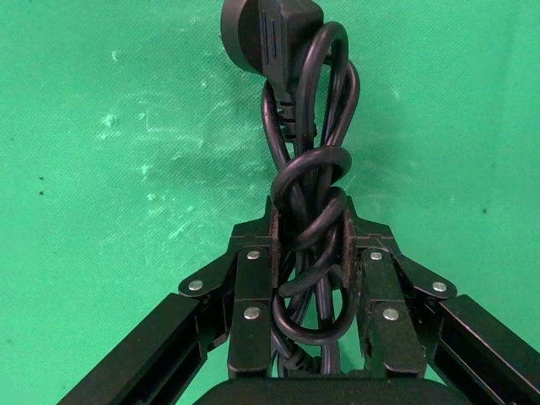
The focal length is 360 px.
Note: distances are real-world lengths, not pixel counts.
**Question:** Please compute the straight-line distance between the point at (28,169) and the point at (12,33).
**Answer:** roughly 6 cm

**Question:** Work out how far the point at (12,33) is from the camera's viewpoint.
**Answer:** roughly 17 cm

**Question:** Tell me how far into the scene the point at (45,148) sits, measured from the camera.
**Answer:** roughly 19 cm

